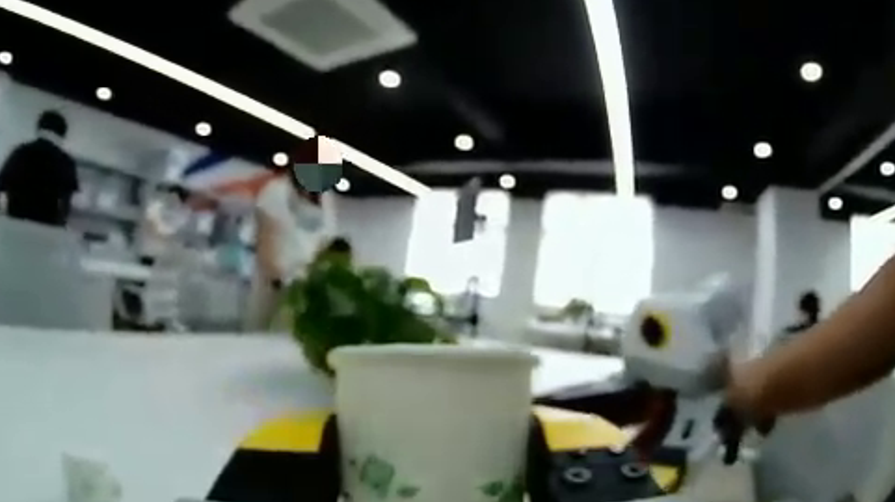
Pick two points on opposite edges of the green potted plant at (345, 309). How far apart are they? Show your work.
True size ≈ 30.2 cm
Opposite edges: (288, 326), (428, 287)
Size in pixels = √((428 − 288)² + (326 − 287)²) = 145 px
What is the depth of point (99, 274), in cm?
201.3
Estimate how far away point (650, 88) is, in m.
2.811
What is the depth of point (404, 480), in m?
0.092
